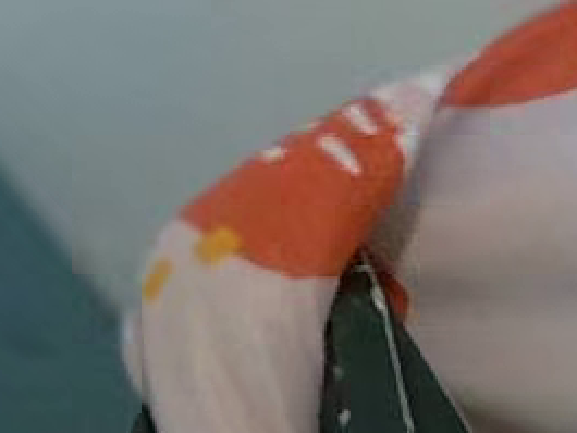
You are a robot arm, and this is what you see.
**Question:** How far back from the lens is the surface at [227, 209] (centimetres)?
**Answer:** 8.7 cm

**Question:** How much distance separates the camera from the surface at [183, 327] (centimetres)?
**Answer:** 7.7 cm

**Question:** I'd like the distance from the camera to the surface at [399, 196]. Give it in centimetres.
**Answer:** 11.3 cm

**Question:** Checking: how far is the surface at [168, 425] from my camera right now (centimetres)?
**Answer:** 7.3 cm

